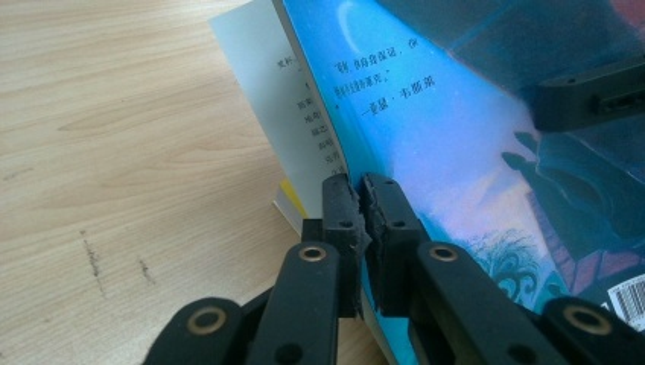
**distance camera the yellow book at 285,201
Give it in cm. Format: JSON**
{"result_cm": 20.6}

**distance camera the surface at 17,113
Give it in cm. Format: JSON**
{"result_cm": 21.7}

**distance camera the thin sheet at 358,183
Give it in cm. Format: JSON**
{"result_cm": 11.8}

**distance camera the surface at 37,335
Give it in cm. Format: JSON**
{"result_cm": 15.4}

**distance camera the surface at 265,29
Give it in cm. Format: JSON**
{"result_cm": 12.3}

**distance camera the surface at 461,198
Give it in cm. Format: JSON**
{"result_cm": 14.0}

